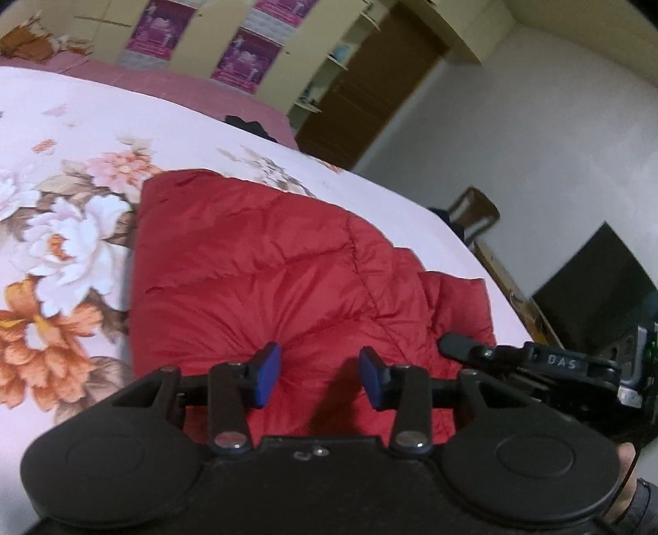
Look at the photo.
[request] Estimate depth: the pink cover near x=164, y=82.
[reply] 121.1 centimeters
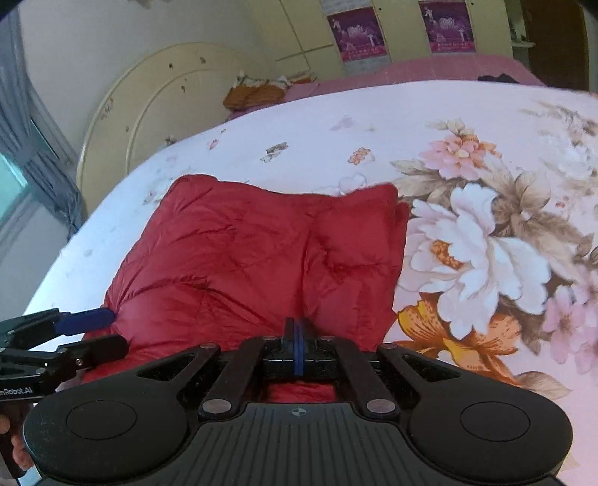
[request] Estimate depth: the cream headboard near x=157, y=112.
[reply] 110.8 centimeters
